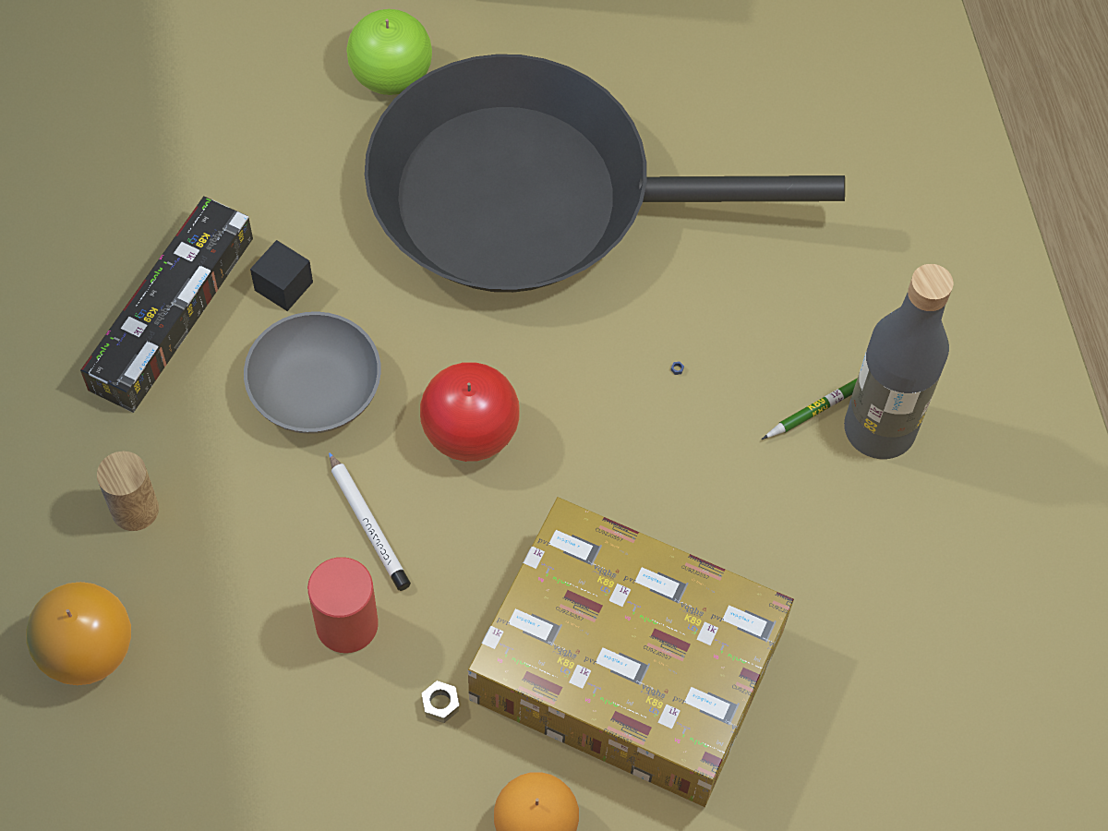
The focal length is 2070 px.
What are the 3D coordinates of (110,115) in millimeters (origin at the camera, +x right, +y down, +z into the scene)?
(-392, -264, 1826)

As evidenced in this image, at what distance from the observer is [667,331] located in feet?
5.703

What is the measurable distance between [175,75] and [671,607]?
685 mm

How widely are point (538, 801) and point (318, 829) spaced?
0.575ft

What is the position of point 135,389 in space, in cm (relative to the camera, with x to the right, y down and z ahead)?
(-33.8, -2.1, 167.3)

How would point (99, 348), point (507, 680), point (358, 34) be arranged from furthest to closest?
1. point (358, 34)
2. point (99, 348)
3. point (507, 680)

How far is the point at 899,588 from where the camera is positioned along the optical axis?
1636 mm

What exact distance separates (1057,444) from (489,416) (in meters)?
0.470

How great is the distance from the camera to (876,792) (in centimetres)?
155.9

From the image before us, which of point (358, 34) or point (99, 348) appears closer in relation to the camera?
point (99, 348)

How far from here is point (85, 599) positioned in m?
1.542

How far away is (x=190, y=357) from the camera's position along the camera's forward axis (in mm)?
1716

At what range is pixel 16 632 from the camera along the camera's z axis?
160.2 centimetres

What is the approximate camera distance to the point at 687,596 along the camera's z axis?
61.26 inches

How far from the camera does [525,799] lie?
149.2 centimetres

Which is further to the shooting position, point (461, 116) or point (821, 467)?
point (461, 116)

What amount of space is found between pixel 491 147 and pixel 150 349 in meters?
0.355
